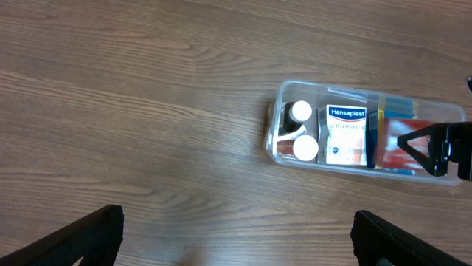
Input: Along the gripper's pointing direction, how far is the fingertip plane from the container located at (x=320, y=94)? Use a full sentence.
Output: The gripper's remaining advance to be level with the container located at (x=320, y=94) is 33.3 centimetres.
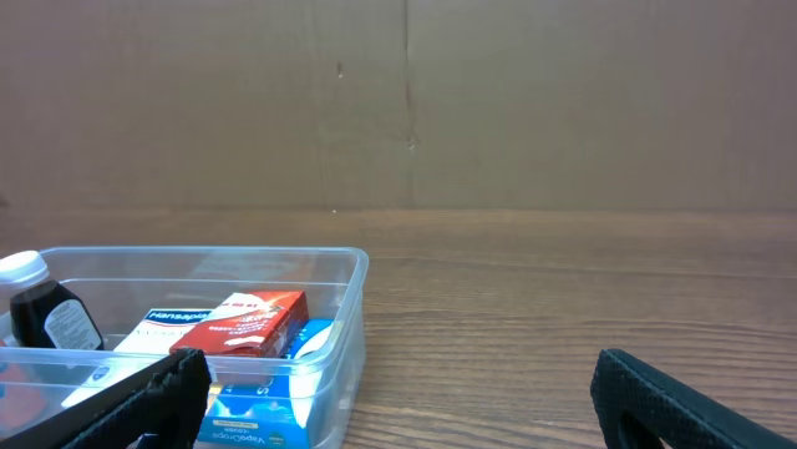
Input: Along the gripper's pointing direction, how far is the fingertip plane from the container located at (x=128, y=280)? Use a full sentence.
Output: The gripper's remaining advance to be level with the container located at (x=128, y=280) is 24.9 centimetres.
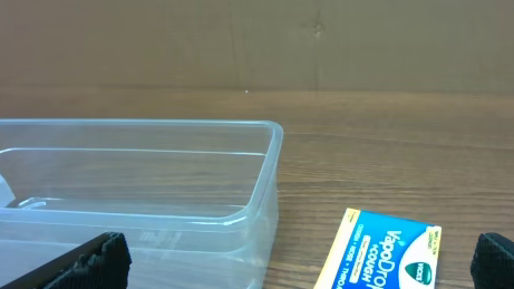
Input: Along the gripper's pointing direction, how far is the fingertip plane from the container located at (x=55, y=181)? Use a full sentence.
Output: The gripper's remaining advance to be level with the container located at (x=55, y=181) is 26.4 centimetres.
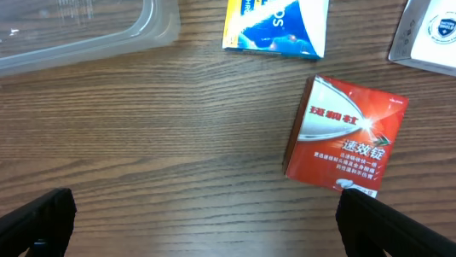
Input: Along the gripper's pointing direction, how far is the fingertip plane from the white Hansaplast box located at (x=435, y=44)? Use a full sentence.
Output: The gripper's remaining advance to be level with the white Hansaplast box located at (x=435, y=44) is 12.1 centimetres.
